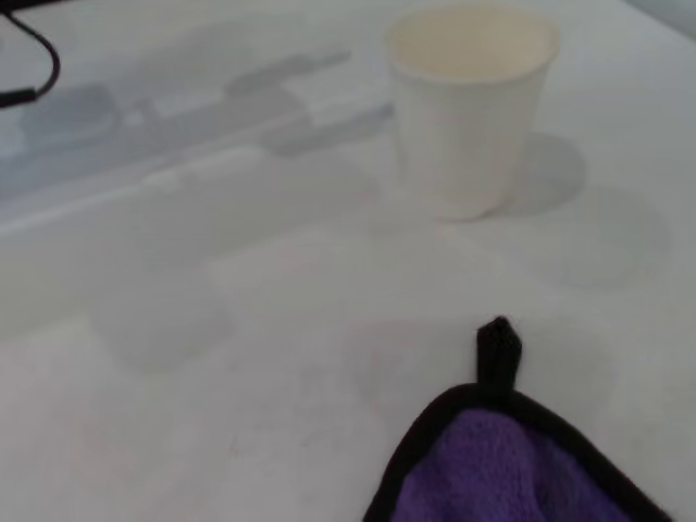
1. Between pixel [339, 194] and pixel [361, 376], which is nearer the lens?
Going with pixel [361, 376].
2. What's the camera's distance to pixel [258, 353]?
Its depth is about 304 millimeters.
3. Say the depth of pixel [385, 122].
It's about 423 millimeters away.
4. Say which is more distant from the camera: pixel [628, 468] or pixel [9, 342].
Pixel [9, 342] lies farther out.
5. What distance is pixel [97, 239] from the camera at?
Around 364 millimeters.
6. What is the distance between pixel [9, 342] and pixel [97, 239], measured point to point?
It's about 72 millimeters.
